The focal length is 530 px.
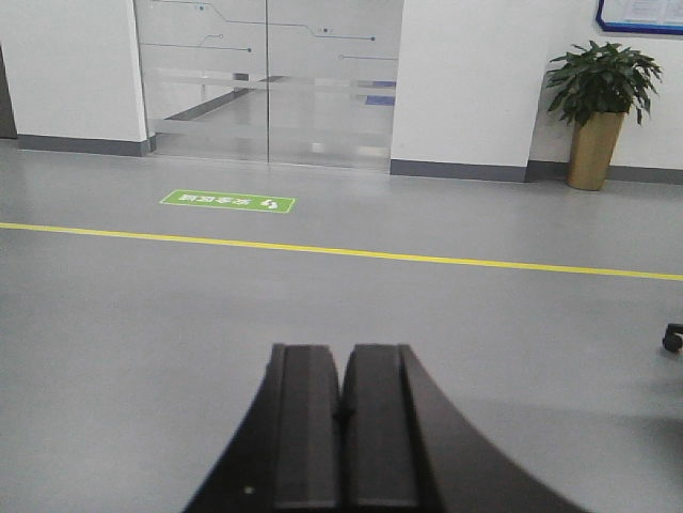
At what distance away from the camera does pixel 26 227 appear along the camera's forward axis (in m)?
2.61

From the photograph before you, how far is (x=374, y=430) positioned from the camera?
101mm

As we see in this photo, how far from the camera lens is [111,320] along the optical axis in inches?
72.73

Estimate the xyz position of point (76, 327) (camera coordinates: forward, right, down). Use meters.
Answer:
(1.797, -0.899, 0.293)

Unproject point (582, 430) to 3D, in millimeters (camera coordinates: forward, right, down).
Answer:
(1441, 644, 510)

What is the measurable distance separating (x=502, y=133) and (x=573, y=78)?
53.1 centimetres

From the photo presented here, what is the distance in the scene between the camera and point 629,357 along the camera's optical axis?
1.76 meters

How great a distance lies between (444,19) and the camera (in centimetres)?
339.2

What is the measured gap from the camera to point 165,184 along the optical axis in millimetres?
3359

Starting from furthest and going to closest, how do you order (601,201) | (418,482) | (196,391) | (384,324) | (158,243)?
(601,201) → (158,243) → (384,324) → (196,391) → (418,482)

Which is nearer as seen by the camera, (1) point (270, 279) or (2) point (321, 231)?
(1) point (270, 279)

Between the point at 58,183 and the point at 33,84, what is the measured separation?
1.01 m

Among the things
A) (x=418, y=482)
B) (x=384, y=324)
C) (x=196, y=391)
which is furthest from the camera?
(x=384, y=324)

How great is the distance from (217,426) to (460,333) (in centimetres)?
89.2

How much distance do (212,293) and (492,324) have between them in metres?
1.06

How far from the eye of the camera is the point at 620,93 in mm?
3287

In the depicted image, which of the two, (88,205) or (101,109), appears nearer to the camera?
(88,205)

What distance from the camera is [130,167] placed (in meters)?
3.70

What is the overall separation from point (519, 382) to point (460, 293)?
0.56 m

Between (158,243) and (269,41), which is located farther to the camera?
(269,41)

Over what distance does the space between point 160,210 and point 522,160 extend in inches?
94.03

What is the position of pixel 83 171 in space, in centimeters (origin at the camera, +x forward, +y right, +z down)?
(354.3, -172.6, -46.2)

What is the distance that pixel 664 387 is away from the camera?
1625mm
